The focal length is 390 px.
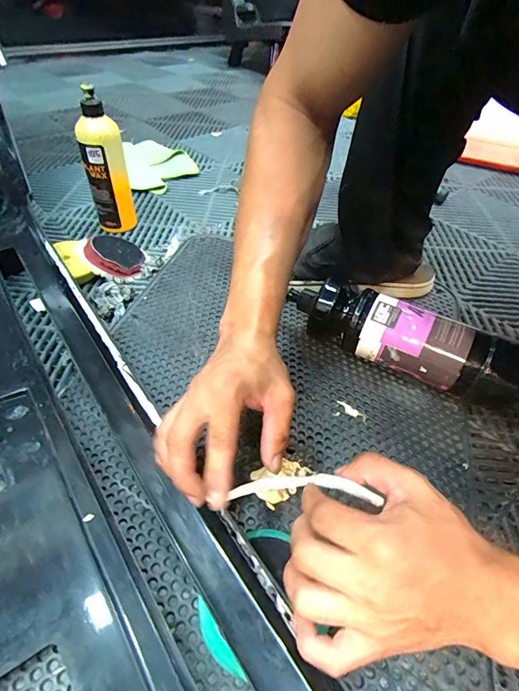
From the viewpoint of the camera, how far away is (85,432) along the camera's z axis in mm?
396

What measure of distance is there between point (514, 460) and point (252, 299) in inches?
13.04

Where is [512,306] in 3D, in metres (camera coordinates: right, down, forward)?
(0.389, -0.061, 0.591)

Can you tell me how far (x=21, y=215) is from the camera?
61.5 cm

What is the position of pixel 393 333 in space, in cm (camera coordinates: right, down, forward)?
(14.8, -1.4, 42.6)

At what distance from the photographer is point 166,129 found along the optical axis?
3.315ft

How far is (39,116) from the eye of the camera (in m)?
1.045

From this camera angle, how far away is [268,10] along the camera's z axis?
54.74 inches

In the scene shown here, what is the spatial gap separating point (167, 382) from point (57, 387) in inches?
4.83

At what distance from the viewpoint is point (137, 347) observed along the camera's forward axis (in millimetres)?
480

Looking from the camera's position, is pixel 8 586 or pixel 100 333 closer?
pixel 8 586

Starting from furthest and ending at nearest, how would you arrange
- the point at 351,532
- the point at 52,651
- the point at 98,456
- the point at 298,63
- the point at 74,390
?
the point at 74,390
the point at 98,456
the point at 298,63
the point at 52,651
the point at 351,532

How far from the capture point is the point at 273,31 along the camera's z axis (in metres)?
1.317

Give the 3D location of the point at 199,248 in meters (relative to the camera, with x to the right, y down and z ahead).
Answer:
(-0.100, -0.162, 0.641)

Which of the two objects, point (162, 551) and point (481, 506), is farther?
point (481, 506)

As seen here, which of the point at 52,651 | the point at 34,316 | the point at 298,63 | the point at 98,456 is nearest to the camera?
the point at 52,651

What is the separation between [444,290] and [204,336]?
0.376 metres

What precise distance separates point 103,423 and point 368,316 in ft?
1.024

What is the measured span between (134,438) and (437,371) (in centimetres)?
32.6

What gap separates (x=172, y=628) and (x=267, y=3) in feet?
6.122

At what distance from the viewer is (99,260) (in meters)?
0.548

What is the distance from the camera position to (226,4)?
1599 millimetres

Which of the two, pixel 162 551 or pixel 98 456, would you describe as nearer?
pixel 162 551
